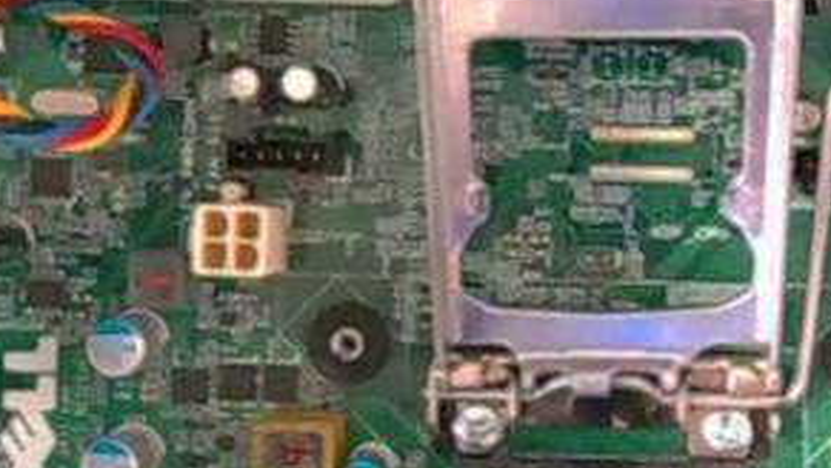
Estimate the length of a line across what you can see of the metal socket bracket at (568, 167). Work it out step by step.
Physical size: about 4.7 cm
Opposite edges: (429, 173), (789, 159)
Apparent size = sqrt((789 - 429)^2 + (173 - 159)^2) = 360 px
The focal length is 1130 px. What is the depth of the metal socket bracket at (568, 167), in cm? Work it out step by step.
Distance from the camera = focal length * physical size / apparent size = 1130 * 4.7 / 360 = 14.8 cm
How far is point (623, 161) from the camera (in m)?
0.169
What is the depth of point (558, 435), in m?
0.168
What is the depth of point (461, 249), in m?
0.156
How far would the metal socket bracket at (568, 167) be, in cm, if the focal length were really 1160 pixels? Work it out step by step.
Distance from the camera = focal length * physical size / apparent size = 1160 * 4.7 / 360 = 15.1 cm
